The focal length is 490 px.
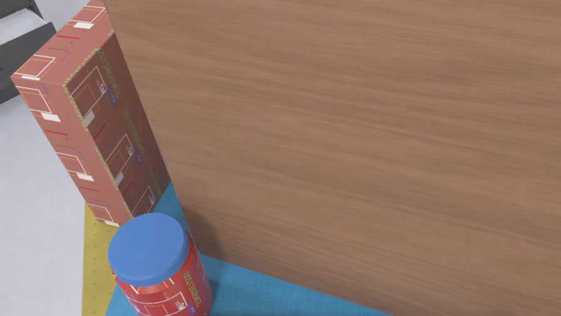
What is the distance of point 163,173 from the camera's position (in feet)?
1.961

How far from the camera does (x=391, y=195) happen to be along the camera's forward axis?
0.350 metres

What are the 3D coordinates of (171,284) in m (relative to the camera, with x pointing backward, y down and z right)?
(-0.414, 0.107, -0.092)

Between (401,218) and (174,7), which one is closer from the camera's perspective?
(174,7)

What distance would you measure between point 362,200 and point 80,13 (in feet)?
1.111

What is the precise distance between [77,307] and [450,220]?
136.0 centimetres

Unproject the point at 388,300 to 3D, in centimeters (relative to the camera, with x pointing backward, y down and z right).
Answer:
(-46.0, 13.3, 10.1)

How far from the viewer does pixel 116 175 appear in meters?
0.504

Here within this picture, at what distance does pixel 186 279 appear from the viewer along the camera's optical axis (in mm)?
427

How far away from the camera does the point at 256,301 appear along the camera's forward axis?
501 millimetres

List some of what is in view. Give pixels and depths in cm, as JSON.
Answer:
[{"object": "jar", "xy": [159, 268], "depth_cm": 40.4}, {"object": "box", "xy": [95, 117], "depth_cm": 45.6}]

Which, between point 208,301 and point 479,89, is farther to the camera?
point 208,301

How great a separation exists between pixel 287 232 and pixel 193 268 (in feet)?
0.293

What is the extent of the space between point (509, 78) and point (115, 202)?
42.3 cm

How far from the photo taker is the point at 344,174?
35.4 centimetres

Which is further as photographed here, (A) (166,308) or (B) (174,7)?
(A) (166,308)

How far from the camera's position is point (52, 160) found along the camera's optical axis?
73.29 inches

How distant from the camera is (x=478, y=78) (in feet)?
0.843
